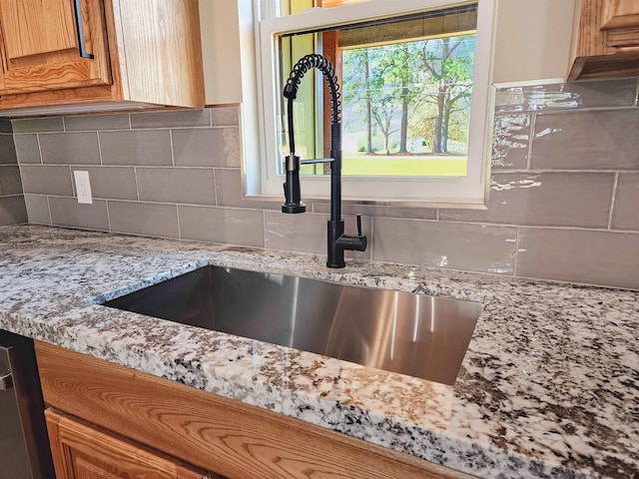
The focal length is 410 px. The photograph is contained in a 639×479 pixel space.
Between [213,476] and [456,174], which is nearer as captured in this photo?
[213,476]

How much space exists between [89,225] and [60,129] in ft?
1.20

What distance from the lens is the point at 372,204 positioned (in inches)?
40.8

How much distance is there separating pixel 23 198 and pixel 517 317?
6.14 ft

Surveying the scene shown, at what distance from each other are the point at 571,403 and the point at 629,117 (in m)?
0.61

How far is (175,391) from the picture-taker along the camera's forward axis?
611 mm

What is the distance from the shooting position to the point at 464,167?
3.34 ft

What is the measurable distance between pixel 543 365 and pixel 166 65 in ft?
3.53

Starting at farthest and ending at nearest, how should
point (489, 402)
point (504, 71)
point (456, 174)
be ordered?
point (456, 174), point (504, 71), point (489, 402)

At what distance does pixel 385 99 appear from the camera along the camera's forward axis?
3.57ft

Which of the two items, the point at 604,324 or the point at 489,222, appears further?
the point at 489,222

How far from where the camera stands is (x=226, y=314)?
112 cm

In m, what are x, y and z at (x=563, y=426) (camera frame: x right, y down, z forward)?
(0.25, 0.19, 0.42)

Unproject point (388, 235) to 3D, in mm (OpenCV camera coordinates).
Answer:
(176, -11, 1030)

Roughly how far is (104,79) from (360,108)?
2.10 feet

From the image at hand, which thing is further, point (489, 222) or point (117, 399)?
point (489, 222)

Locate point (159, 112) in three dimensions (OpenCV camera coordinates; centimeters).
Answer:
(-50, -40, 127)

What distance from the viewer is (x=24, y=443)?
792 mm

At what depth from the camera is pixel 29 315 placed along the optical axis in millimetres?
724

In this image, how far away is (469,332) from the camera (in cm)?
83

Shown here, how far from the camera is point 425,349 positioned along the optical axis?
862 mm

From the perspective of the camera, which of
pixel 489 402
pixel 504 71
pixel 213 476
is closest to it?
pixel 489 402

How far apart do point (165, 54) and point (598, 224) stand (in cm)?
110
